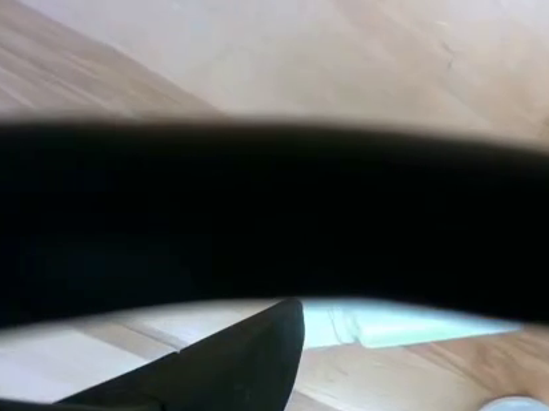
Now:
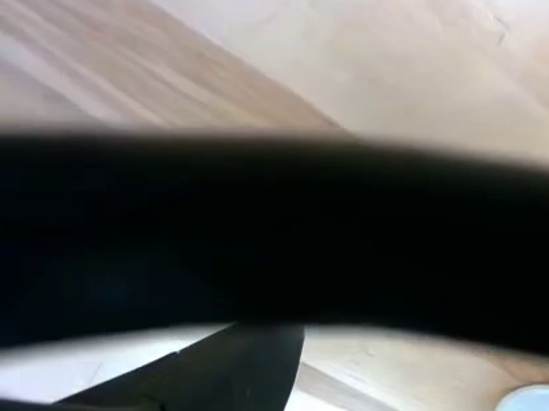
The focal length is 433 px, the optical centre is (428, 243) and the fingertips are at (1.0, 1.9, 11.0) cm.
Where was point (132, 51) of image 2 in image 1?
[85, 90]
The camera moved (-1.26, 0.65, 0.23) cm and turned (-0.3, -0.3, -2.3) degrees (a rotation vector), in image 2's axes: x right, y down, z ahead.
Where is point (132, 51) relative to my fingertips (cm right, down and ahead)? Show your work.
In image 1: (85, 90)
Lens distortion: small
Without the rotation = (85, 90) rotated by (0.3, 0.3, 2.3) degrees = (94, 74)
Shift in x = 94 - 132 = -38 px
Pixels from centre = 94 - 428 = -334 px
Depth = (focal length * move right - pixels from centre * move ahead) / shift = (433 * (-1.26) - (-334) * 0.23) / (-38) = (-545.58 - (-76.82)) / (-38) = -468.76 / (-38) = 12.3 cm
Right of the camera: about -8.5 cm
Down from the camera: about -5.6 cm
Offset = (right, down, depth) - fingertips = (-8.5, -5.6, 12.3) - (1.0, 1.9, 11.0) = (-9.5, -7.5, 1.3) cm
Would closing now pinch that exact spot? no
